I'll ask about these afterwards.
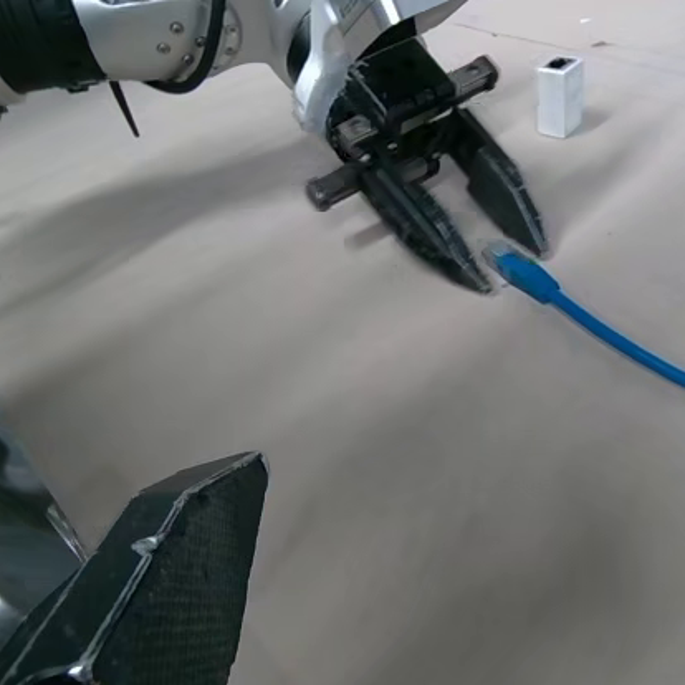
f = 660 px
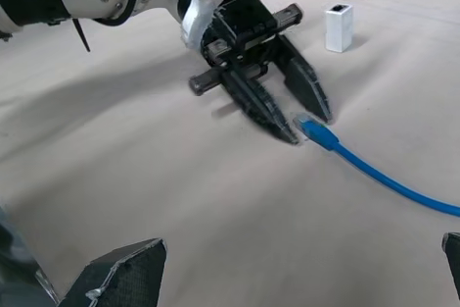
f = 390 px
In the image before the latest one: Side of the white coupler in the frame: right.
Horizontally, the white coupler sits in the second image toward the right.
